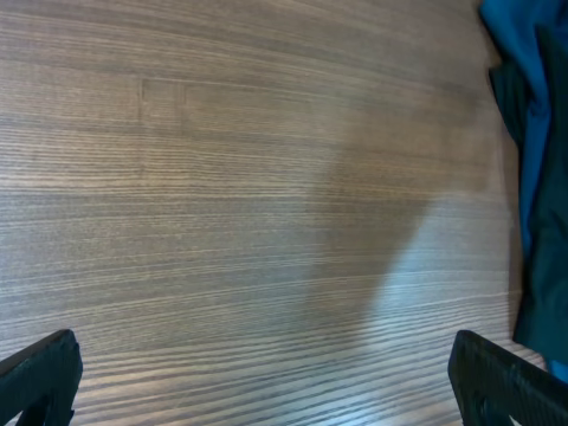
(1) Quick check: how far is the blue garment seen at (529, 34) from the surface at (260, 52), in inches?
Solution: 18.0 in.
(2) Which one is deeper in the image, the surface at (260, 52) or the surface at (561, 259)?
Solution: The surface at (561, 259).
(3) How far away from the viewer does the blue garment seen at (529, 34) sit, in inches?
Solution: 23.2 in.
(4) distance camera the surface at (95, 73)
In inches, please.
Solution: 11.9 in.
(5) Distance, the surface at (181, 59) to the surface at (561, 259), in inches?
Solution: 21.5 in.
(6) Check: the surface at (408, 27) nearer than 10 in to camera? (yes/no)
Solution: No.
